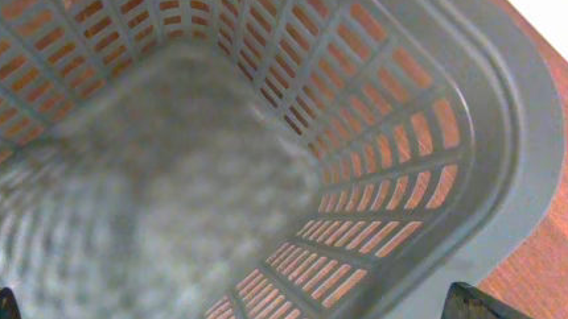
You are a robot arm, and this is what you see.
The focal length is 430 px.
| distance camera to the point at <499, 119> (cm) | 19.7 |
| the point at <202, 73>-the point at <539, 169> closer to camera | point at <539, 169> |
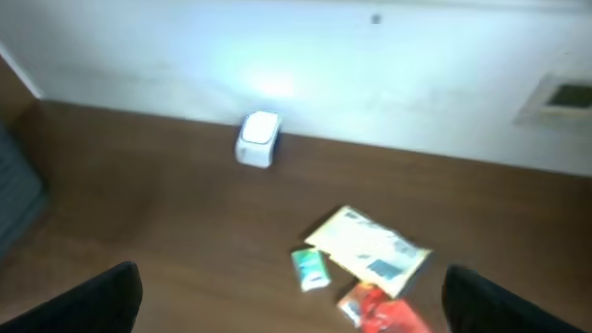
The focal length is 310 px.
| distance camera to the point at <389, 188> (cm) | 75.0 |
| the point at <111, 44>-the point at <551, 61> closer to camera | point at <551, 61> |
